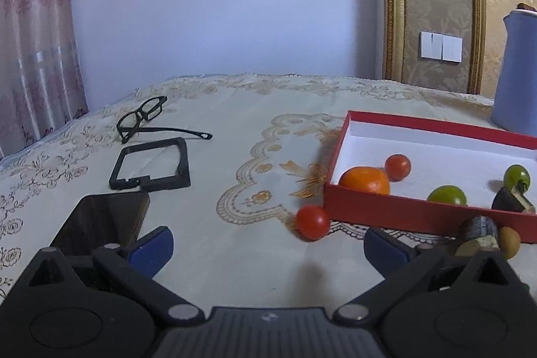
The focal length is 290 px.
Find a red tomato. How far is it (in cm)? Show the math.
Position in the image: (397, 167)
Opposite edges: (392, 154), (403, 179)
Size in the image = sqrt((403 - 392)^2 + (179 - 154)^2) = 27 px
Actual size ≈ 2.7 cm
Distance from the camera = focal length * actual size / size in the image = 290 * 2.7 / 27 = 29.0 cm
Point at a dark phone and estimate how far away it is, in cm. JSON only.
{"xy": [102, 221], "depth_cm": 22.3}
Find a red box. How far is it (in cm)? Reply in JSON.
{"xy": [425, 217], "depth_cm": 20.0}
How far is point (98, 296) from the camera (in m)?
0.06
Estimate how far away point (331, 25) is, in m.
0.94
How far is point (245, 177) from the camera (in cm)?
30.0
